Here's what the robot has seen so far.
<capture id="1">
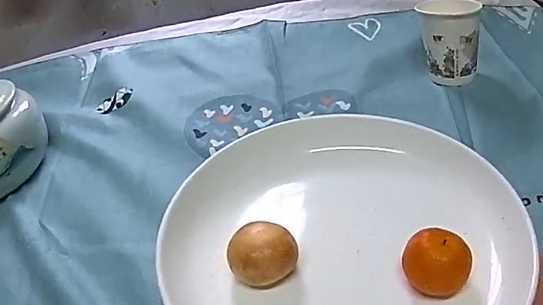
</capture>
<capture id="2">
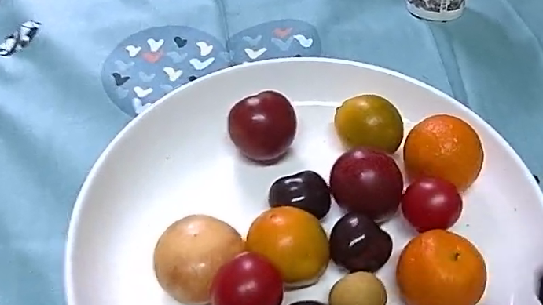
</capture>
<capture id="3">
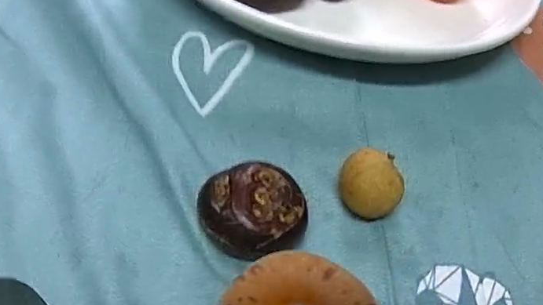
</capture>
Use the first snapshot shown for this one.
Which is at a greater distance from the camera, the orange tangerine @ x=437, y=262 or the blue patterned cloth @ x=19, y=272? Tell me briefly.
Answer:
The blue patterned cloth, it's more distant.
